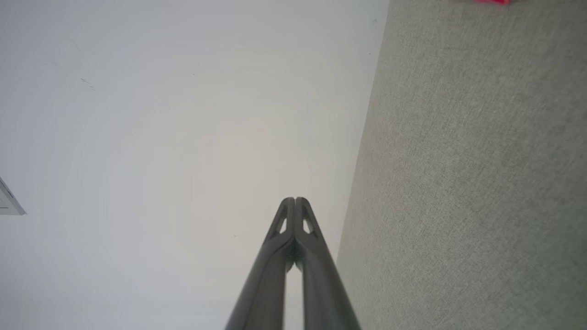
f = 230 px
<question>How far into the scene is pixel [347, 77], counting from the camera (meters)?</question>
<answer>0.553</answer>
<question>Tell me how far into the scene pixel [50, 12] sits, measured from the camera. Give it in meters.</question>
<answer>0.468</answer>
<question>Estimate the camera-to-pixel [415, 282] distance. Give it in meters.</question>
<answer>0.215</answer>
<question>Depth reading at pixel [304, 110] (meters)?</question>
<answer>0.594</answer>
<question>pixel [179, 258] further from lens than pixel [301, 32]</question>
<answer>Yes</answer>
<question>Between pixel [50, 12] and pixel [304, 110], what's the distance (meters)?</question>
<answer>0.624</answer>
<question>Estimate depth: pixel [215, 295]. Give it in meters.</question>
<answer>0.954</answer>
